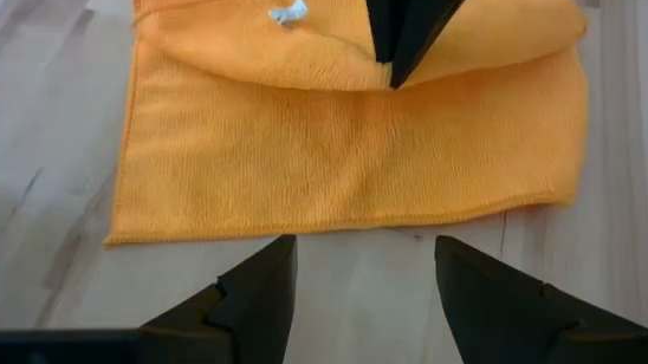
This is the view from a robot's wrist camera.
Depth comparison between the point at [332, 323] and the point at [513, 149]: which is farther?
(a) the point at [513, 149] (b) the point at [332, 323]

a

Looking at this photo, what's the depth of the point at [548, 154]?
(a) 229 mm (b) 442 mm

a

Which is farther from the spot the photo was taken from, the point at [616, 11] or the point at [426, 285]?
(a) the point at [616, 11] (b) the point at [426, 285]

a

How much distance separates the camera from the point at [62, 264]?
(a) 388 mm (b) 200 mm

b

